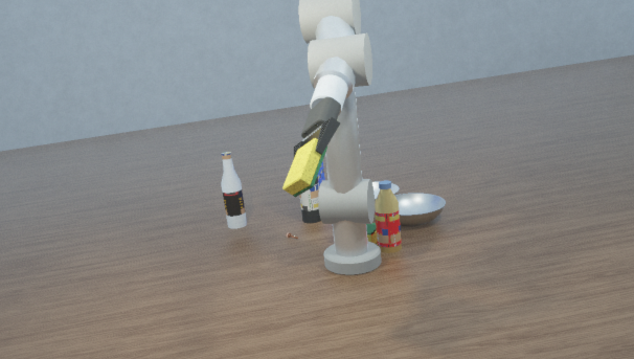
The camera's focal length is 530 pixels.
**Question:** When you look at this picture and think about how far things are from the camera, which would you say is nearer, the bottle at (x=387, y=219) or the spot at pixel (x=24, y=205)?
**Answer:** The bottle at (x=387, y=219) is nearer the lens.

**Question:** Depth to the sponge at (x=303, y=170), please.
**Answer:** Estimated at 87.0 centimeters.

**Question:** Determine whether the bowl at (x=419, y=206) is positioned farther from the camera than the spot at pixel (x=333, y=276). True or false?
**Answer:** True

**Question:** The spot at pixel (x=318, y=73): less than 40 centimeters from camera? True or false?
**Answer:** False

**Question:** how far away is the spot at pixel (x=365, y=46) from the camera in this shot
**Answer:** Roughly 103.6 centimeters.

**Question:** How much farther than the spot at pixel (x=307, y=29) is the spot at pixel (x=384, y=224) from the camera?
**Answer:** Around 18.8 centimeters deeper.

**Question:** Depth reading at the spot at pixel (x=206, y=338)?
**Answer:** It's 100.2 centimeters away.

